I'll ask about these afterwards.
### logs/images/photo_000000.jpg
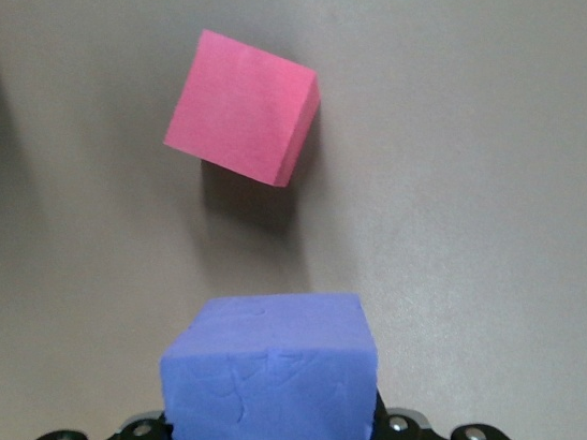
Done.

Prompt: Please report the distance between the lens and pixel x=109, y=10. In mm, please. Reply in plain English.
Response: I'd estimate 265 millimetres.

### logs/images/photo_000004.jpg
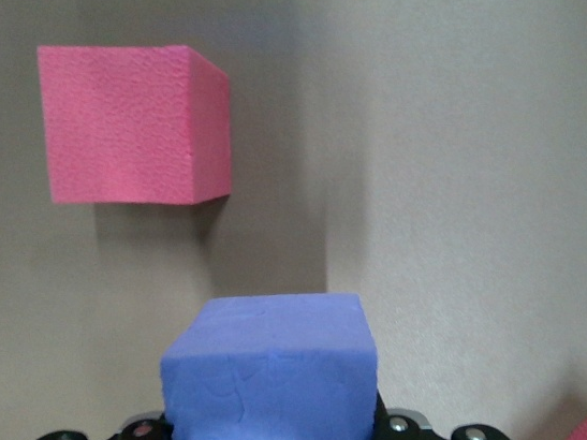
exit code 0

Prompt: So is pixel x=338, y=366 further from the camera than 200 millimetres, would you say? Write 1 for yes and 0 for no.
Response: 0

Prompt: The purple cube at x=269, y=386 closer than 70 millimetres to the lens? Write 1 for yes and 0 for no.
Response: 0

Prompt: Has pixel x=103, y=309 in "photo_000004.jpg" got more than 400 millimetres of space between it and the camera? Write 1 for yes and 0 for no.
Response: 0

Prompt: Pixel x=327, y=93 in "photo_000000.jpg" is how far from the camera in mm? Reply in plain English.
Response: The depth is 256 millimetres.

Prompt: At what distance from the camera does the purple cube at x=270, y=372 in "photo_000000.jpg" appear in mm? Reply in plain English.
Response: That's 115 millimetres.

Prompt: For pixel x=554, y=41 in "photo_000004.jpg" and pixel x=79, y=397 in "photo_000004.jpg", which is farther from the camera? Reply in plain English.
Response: Probably pixel x=79, y=397 in "photo_000004.jpg".

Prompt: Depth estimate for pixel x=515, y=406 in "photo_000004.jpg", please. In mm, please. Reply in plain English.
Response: It's 221 millimetres away.

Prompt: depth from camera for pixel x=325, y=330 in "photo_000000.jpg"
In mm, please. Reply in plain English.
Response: 128 millimetres.

